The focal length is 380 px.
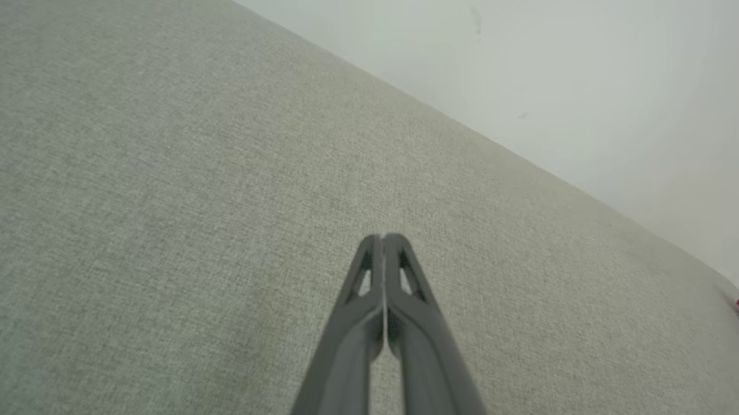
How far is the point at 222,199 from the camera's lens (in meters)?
0.181

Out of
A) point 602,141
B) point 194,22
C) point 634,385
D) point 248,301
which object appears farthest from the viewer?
point 602,141

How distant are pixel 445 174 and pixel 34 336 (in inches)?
9.65

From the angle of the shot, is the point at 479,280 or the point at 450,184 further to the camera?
the point at 450,184

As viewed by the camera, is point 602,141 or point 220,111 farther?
point 602,141

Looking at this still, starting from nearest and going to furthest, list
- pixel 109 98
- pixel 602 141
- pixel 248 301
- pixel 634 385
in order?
pixel 248 301, pixel 109 98, pixel 634 385, pixel 602 141

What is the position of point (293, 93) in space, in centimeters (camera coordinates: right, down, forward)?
(-5.5, -8.4, 27.3)

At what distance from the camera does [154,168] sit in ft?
0.576

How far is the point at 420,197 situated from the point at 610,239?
0.225 meters

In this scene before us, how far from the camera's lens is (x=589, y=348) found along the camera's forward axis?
0.773 feet

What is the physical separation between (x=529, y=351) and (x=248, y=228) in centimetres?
16.3

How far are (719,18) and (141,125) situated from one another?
2.354ft

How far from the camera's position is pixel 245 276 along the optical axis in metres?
0.163

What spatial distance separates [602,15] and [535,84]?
0.411ft

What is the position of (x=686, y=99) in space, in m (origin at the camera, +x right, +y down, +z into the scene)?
(0.502, -0.171, 0.573)

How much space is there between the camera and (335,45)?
0.554m

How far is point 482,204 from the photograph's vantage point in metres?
0.283

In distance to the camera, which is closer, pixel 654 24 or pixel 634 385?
pixel 634 385

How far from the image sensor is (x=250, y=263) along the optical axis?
6.60 inches

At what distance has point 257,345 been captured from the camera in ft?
0.491

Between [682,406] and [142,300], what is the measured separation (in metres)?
0.322

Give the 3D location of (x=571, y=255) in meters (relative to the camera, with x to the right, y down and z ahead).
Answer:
(0.158, 0.037, 0.298)

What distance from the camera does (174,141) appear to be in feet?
0.629
